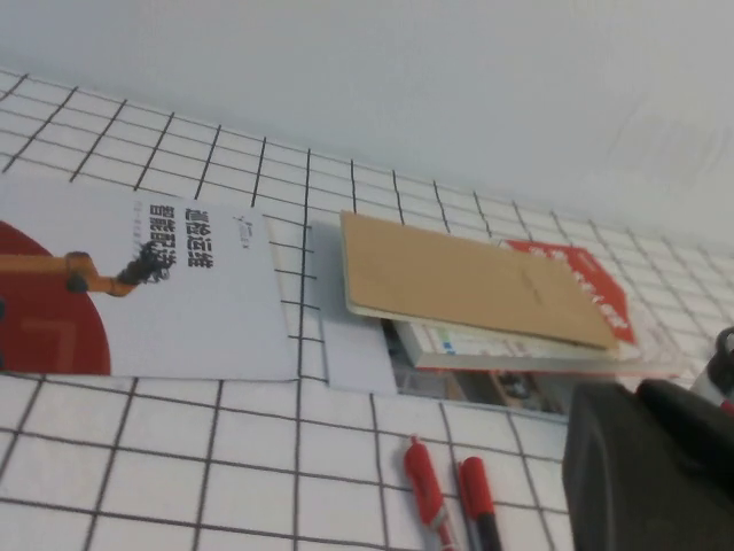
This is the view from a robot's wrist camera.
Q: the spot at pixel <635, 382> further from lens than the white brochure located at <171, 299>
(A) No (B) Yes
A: (B)
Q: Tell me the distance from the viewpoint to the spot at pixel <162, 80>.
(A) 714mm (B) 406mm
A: (A)
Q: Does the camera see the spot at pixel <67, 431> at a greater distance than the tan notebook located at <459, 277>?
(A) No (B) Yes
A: (A)
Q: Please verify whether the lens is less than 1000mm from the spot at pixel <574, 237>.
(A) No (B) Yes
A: (B)
